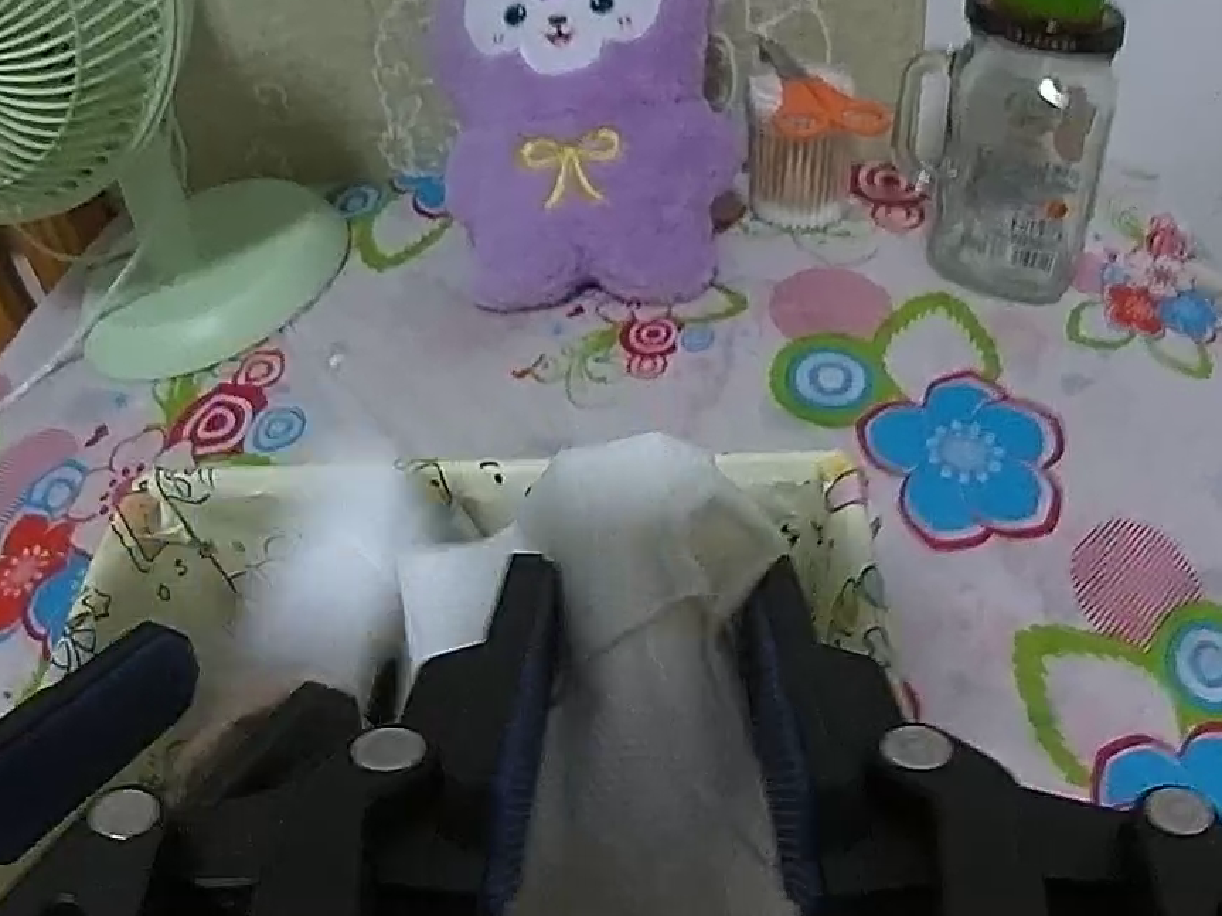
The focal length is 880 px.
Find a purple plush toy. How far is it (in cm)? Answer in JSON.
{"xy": [594, 162], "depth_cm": 37.8}
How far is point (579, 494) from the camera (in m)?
0.12
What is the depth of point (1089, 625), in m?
0.27
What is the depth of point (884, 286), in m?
0.41
